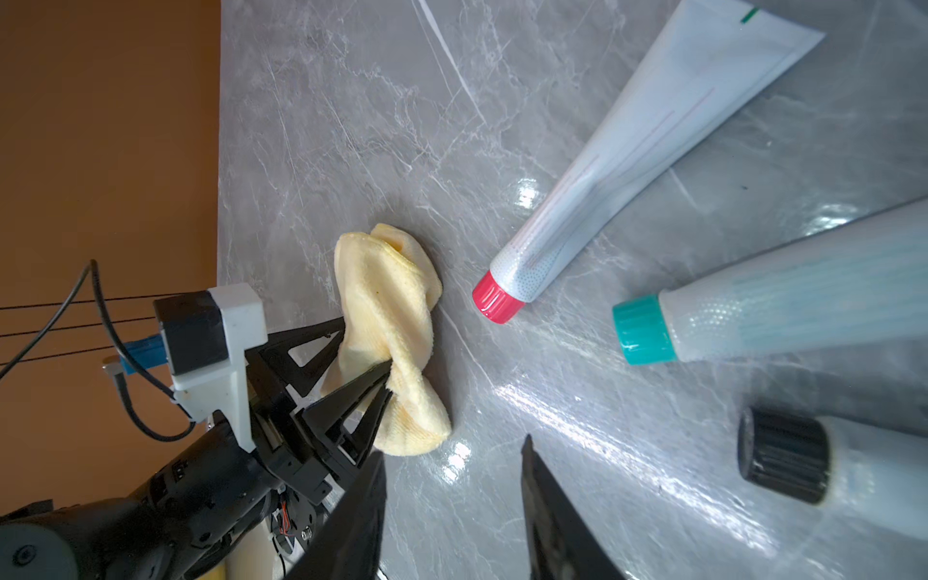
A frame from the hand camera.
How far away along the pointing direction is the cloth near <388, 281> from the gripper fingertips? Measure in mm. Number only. 147
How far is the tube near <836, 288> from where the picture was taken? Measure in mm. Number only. 106
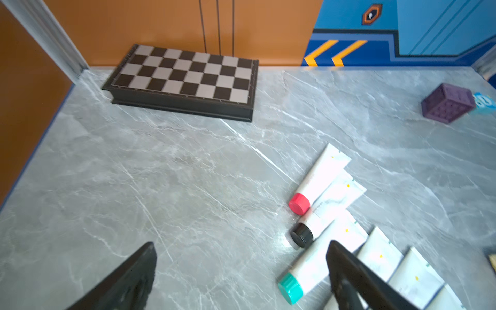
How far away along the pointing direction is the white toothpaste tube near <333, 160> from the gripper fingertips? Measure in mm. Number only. 228
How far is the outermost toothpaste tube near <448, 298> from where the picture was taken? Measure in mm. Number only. 244
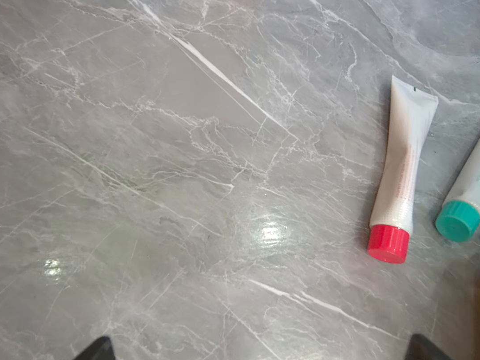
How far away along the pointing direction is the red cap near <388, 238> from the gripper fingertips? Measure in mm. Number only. 113
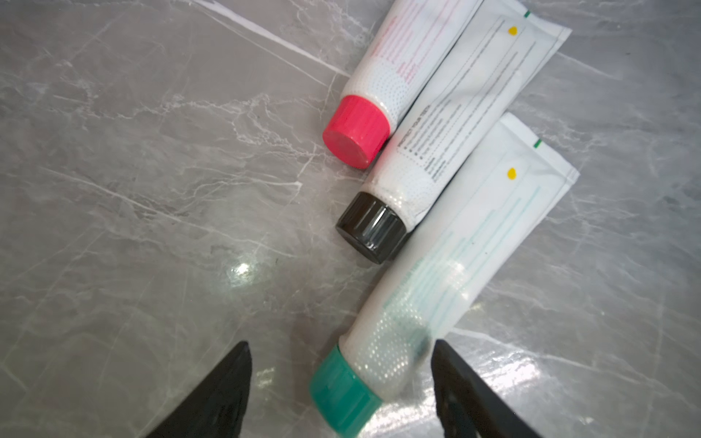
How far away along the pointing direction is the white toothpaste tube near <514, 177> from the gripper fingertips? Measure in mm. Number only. 51
